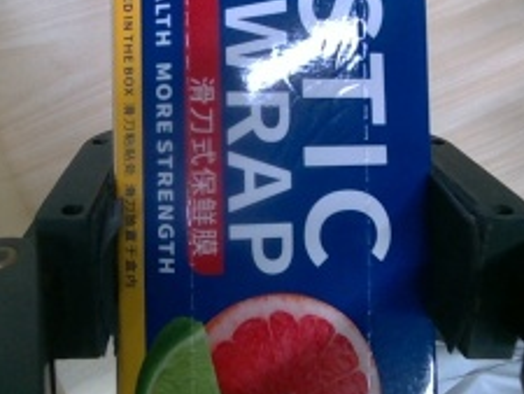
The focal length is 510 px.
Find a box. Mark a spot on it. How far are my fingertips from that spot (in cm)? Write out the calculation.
Where the fingertips would meet: at (255, 166), depth ≈ 11.4 cm
Box: at (271, 138), depth ≈ 8.3 cm
Ahead = object depth - fingertip depth = 8.3 - 11.4 = -3.1 cm
Right of the fingertips ≈ 0.0 cm
Down from the fingertips ≈ -0.7 cm
Total distance = sqrt(ahead^2 + right^2 + down^2) = sqrt((-3.1)^2 + 0.0^2 + (-0.7)^2) = 3.2 cm
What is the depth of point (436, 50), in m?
0.37
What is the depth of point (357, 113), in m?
0.09
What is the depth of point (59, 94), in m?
0.30
